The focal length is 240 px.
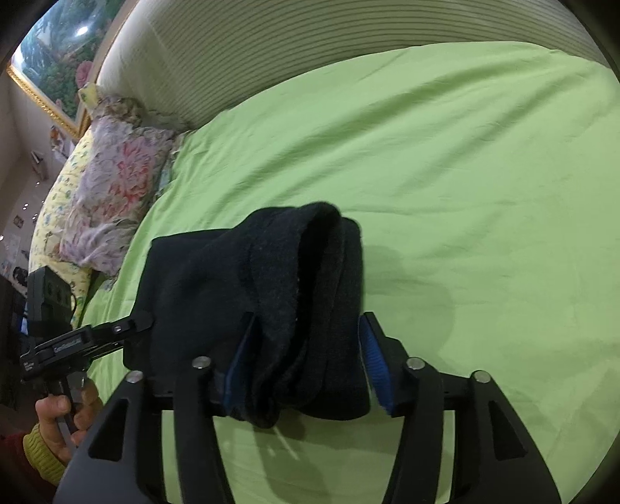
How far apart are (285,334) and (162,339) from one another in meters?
0.151

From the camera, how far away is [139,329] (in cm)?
18.8

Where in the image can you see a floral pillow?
[112,186]

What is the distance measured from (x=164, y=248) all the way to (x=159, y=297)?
5.4 cm

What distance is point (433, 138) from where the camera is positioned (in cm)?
17.6

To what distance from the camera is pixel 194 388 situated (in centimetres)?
6.4

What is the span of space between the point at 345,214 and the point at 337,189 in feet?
0.099

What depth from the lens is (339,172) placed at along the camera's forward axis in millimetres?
217

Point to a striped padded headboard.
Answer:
(310, 47)

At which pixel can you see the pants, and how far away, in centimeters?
(240, 279), 13.5 centimeters

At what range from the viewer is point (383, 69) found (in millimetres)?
218

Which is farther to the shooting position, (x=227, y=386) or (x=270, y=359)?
(x=270, y=359)

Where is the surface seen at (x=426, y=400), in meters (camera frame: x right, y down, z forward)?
(0.037, 0.045, 0.058)

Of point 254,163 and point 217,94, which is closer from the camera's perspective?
point 254,163

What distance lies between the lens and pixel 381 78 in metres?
0.216

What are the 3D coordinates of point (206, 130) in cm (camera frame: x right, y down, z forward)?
(-20.6, -25.6, 40.1)

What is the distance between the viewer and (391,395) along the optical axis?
66 mm

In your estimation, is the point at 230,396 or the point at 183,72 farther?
the point at 183,72

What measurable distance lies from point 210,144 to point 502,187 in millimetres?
431

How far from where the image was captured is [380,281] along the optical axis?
16.2 cm
